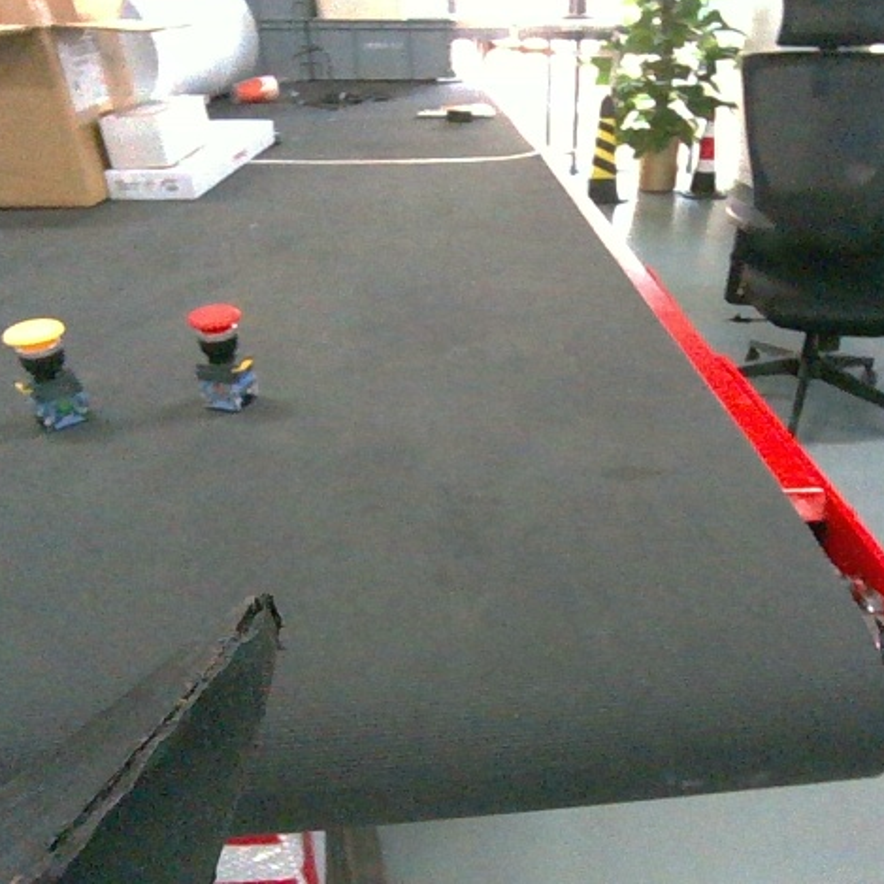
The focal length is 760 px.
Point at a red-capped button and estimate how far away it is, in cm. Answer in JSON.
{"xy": [217, 317], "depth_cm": 57.8}
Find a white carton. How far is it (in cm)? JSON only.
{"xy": [234, 144], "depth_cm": 141.4}
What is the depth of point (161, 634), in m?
0.401
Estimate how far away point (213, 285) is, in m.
0.883
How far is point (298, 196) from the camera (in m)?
1.238
